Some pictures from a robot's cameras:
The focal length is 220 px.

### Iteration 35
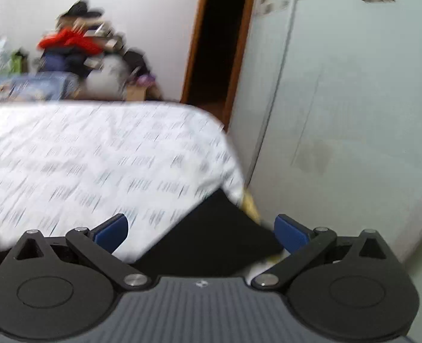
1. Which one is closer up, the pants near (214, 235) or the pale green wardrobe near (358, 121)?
the pants

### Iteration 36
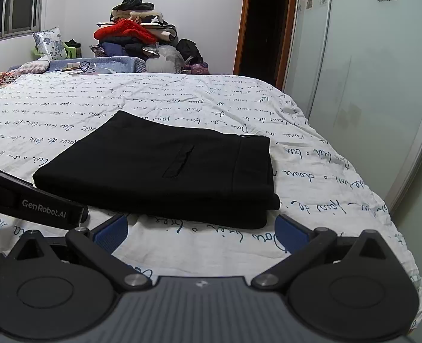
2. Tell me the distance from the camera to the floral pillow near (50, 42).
I'd estimate 193.6 cm.
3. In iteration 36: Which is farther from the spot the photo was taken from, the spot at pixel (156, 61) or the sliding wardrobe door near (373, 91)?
It's the spot at pixel (156, 61).
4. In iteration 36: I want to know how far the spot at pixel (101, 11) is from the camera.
225.7 cm.
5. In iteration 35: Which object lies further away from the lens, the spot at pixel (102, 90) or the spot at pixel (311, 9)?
I think the spot at pixel (102, 90).
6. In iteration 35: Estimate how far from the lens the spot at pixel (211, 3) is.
Depth: 234.0 cm.
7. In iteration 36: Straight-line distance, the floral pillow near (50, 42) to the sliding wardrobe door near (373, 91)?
Straight line: 322.8 cm.
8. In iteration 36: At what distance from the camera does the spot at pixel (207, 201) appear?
The camera is 19.9 cm from the spot at pixel (207, 201).
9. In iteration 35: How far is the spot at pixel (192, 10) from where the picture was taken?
That's 215.1 cm.
